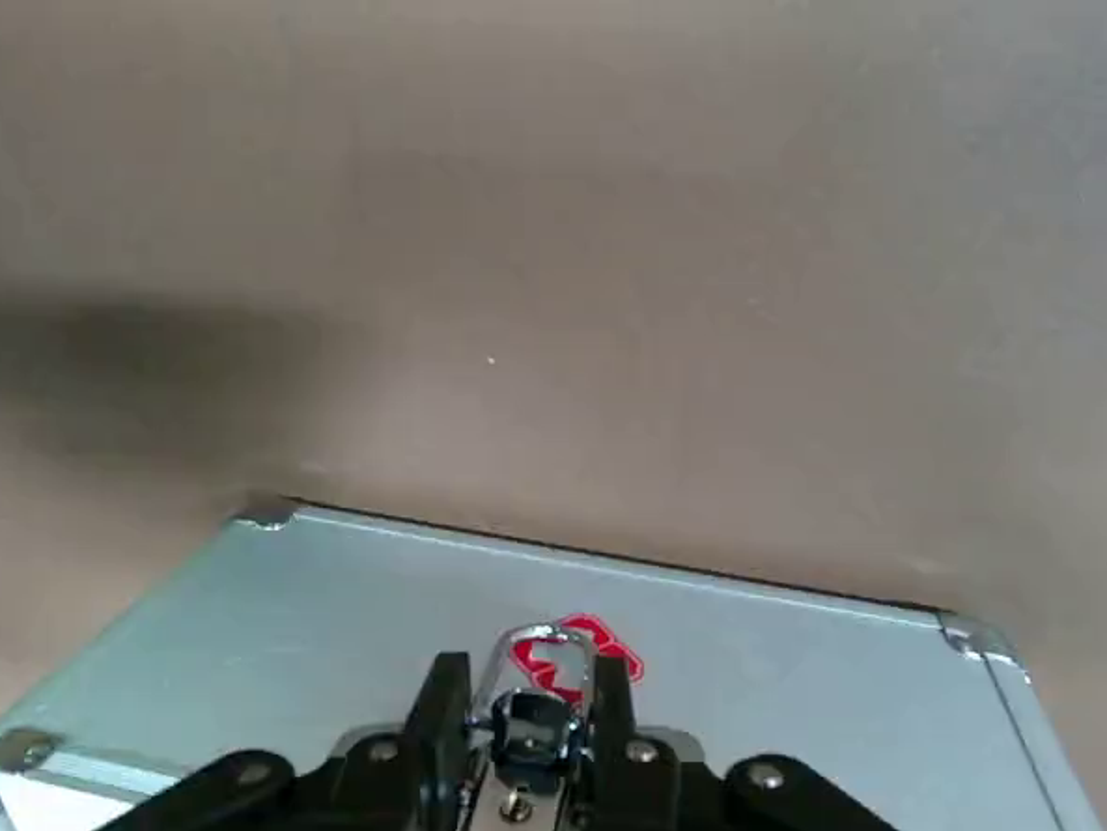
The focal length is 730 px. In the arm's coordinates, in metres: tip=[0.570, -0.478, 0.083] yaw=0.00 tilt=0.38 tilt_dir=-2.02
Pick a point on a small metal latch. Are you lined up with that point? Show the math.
Small metal latch: at (521, 738)
Where the gripper would land: (534, 693)
Error right in the image: about 0.001 m
Error up in the image: about 0.003 m
Image right, in the arm's axes = (cos(yaw), sin(yaw)) = (cos(0.00), sin(0.00)) = (1.000, 0.000)
Image up, in the arm's axes = (-sin(yaw), cos(yaw)) = (0.000, 1.000)
Move = error right * image right + error up * image up = 0.001 * (1.000, 0.000) + 0.003 * (0.000, 1.000) = (0.001, 0.003) m
Target = tip + move = (0.570, -0.478) + (0.001, 0.003) = (0.571, -0.475) m
Distance to move = sqrt(0.001^2 + 0.003^2) = 0.003 m
Lined up (within 0.02 m)? 0.003 < 0.02, so yes
